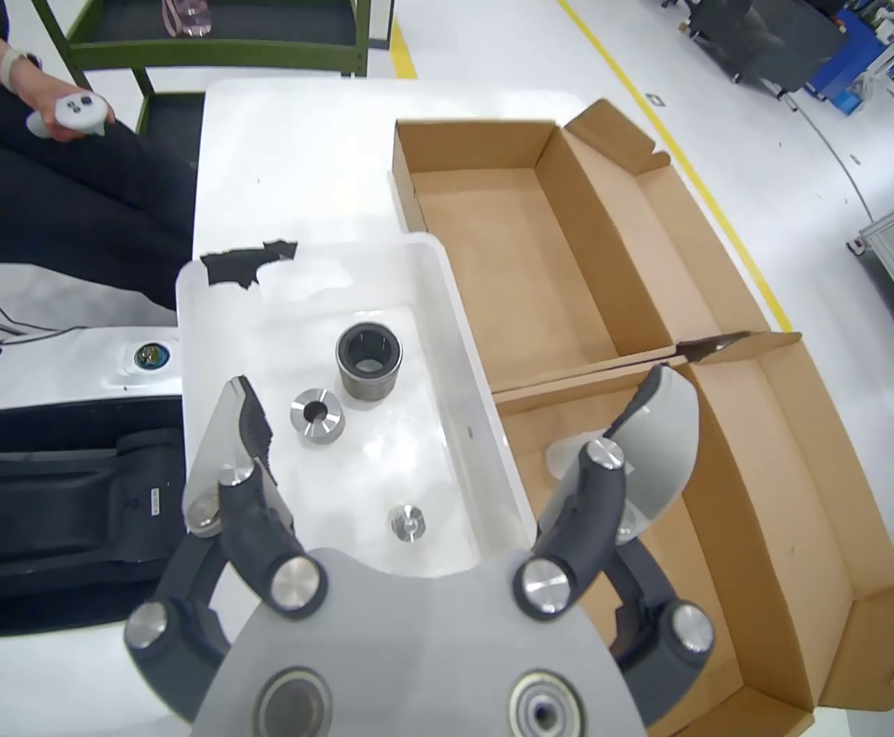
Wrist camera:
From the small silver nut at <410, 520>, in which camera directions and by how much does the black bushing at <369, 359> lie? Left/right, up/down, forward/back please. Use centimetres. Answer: 4.2 centimetres left, 11.7 centimetres up and 5.9 centimetres forward
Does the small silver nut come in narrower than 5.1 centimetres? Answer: yes
